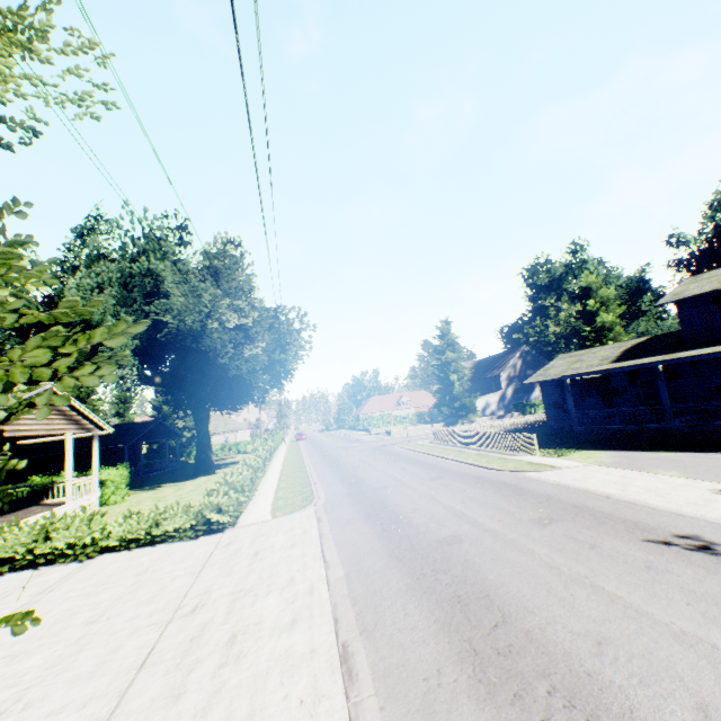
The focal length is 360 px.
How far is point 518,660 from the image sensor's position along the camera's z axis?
16.3 feet

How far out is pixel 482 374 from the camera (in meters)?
64.2

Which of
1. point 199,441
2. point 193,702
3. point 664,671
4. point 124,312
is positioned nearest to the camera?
point 664,671

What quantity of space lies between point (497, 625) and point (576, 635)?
1107 millimetres

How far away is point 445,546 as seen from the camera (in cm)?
923

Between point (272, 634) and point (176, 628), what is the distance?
7.22 ft

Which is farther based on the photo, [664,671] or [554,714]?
[664,671]

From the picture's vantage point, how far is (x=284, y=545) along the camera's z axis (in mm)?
10703

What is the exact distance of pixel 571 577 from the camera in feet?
22.9

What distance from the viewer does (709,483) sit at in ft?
37.9

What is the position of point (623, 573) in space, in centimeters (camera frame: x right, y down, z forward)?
(500, 406, 685)

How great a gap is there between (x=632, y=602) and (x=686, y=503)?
6.10m

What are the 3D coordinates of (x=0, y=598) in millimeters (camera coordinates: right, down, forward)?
(-9594, 6351, 9609)

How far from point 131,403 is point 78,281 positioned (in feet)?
108

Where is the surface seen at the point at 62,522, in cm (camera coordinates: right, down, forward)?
(-1023, 555, 1238)

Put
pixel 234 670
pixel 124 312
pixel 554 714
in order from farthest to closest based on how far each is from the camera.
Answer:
pixel 124 312 > pixel 234 670 > pixel 554 714

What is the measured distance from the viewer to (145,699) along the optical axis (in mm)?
5156

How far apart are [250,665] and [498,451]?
2092 centimetres

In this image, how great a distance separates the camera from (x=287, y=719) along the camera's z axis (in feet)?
14.6

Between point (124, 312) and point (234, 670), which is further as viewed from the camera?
point (124, 312)

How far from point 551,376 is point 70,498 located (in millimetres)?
31800

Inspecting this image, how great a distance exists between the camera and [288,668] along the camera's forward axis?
5.37 meters

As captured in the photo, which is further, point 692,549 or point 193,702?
point 692,549
